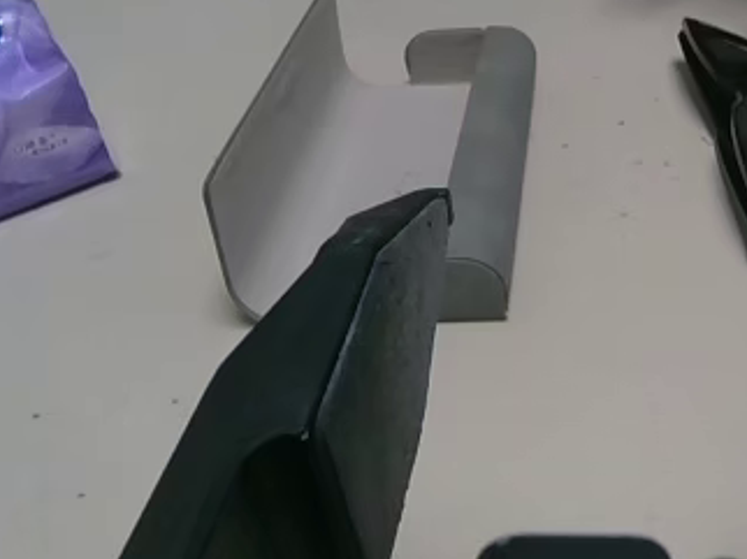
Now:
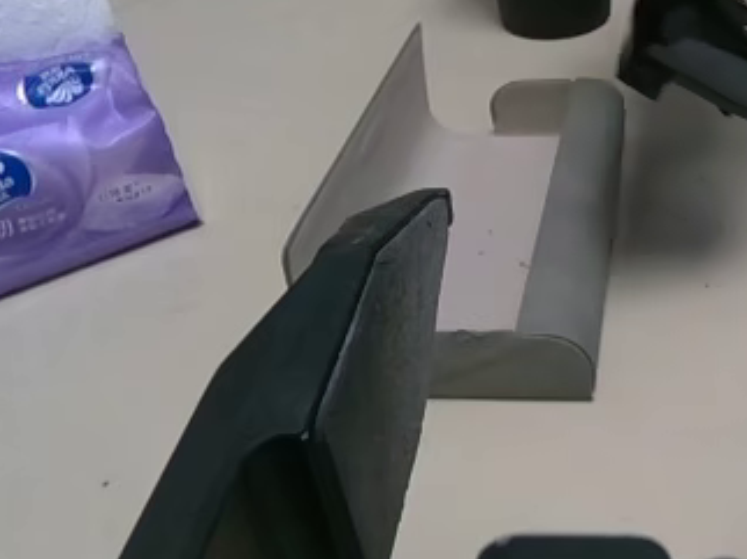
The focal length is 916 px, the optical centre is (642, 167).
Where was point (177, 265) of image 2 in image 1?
[97, 215]
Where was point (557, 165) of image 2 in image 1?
[470, 109]
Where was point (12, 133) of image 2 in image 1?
out of view
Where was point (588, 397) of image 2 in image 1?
[501, 317]
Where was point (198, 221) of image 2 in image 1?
[116, 172]
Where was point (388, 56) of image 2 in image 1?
[300, 10]
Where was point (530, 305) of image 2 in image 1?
hidden
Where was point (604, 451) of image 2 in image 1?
[519, 363]
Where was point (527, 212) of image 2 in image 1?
[443, 154]
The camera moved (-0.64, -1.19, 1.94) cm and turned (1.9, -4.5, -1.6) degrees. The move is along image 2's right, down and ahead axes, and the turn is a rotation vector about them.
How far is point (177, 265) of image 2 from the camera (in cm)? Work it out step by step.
In image 1: (97, 215)
Lens distortion: small
With the camera's turn undone = (97, 215) rotated by (-1.9, 4.5, 1.6) degrees = (188, 229)
Disparity in y = 229 - 265 = -36 px
Pixels from centre = 229 - 167 = 62 px
Depth = (focal length * move down - pixels from centre * move ahead) / disparity = (916 * (-1.19) - 62 * 1.94) / (-36) = (-1090.04 - 120.28) / (-36) = -1210.32 / (-36) = 33.6 cm
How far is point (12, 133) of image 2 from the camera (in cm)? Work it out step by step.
In image 1: out of view, so can't triangulate
Estimated depth ~ 30.0 cm
